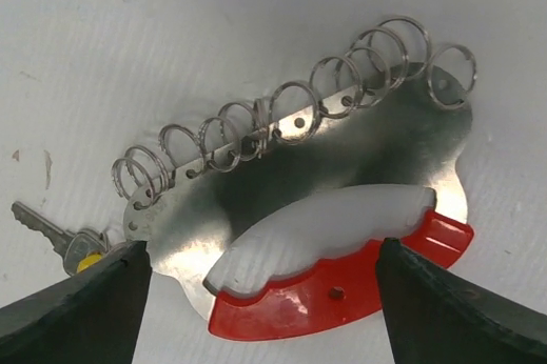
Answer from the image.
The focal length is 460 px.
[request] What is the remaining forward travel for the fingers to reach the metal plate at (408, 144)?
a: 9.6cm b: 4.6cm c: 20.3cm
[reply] b: 4.6cm
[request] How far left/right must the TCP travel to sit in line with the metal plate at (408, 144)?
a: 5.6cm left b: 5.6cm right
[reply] b: 5.6cm right
